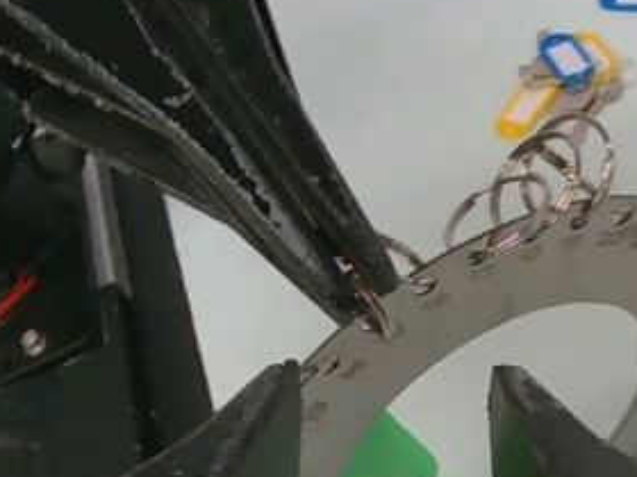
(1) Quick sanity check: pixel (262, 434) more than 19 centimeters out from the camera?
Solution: No.
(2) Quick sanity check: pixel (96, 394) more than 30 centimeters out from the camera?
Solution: Yes.
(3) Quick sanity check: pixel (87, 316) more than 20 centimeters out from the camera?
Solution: Yes.
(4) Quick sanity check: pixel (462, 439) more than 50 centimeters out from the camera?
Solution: No.
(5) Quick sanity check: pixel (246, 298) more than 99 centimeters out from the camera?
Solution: No.
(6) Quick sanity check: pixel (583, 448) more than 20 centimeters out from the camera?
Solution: No.
